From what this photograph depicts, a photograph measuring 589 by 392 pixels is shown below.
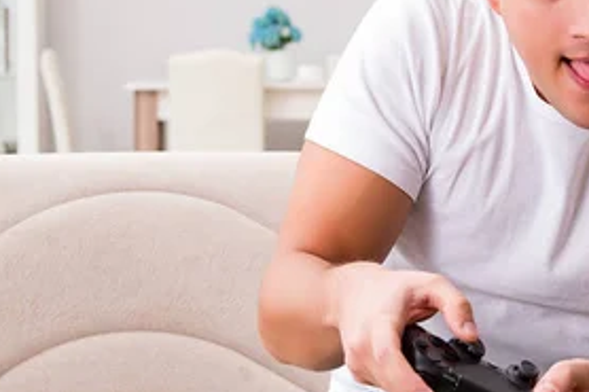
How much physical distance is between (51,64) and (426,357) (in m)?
4.58

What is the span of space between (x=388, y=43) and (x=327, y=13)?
517cm

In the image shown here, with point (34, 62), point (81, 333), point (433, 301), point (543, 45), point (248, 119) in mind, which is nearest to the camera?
point (433, 301)

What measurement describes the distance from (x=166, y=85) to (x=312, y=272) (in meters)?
4.43

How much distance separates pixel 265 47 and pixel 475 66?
4675 millimetres

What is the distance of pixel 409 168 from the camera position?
1.54 metres

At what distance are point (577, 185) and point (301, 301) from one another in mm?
303

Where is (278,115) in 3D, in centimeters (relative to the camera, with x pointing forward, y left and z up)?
(554, 5, 27)

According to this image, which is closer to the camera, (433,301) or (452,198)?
(433,301)

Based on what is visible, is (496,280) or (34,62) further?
(34,62)

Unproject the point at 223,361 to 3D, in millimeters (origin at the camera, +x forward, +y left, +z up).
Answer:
(1916, 83, -193)

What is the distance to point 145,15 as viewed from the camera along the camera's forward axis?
22.2ft

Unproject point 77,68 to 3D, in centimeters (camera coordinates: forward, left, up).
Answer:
(678, 90, 53)

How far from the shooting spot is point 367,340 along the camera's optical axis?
1.25m

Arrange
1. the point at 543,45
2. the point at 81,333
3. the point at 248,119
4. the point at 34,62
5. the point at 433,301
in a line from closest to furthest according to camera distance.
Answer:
the point at 433,301, the point at 543,45, the point at 81,333, the point at 248,119, the point at 34,62

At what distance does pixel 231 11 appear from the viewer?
6771 mm

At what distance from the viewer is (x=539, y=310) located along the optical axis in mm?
1555

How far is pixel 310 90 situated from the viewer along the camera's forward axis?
216 inches

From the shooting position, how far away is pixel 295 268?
1471 mm

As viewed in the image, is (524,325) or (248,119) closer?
(524,325)

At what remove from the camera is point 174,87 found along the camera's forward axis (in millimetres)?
5333

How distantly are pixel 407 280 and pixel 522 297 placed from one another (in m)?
0.33

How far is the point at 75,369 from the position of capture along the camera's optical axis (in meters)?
1.91
